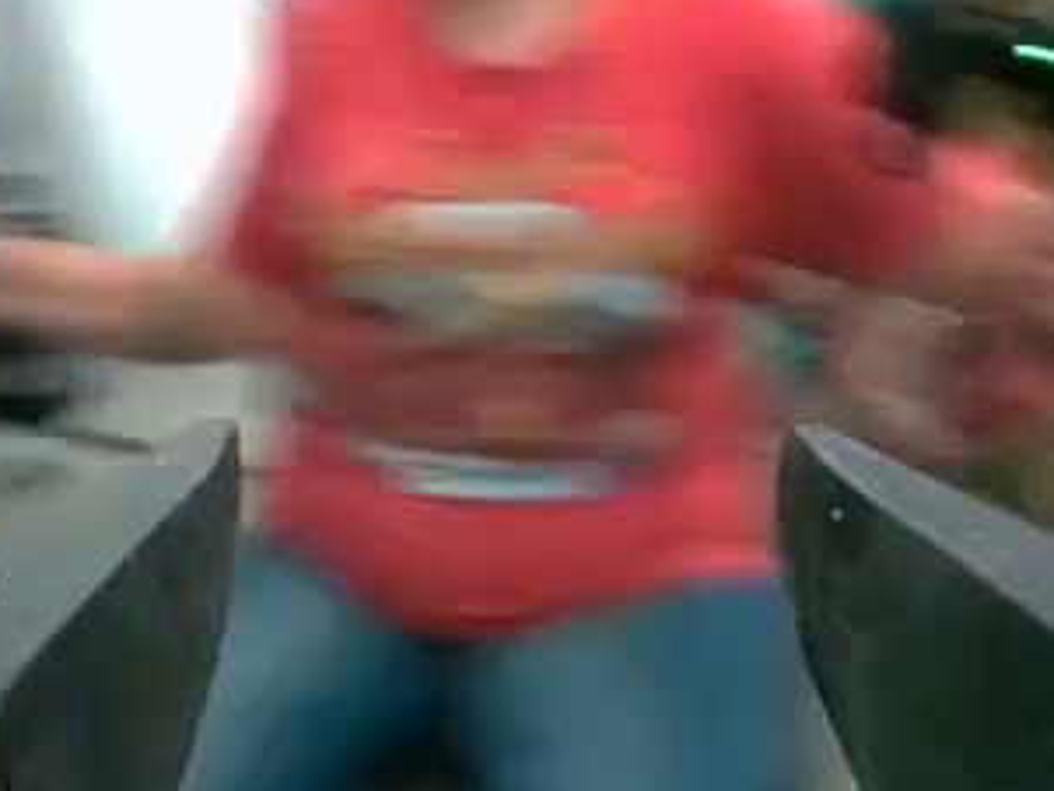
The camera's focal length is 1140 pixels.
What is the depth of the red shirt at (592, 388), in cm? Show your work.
True size ≈ 39.6 cm
Endpoints: (558, 52), (614, 599)
Apparent size = √((614 - 558)² + (599 - 52)²) = 550 px
Depth = focal length · true size / apparent size = 1140 · 39.6 / 550 = 82.1 cm
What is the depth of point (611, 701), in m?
0.784
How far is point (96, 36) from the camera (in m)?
3.049
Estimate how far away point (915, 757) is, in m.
0.085
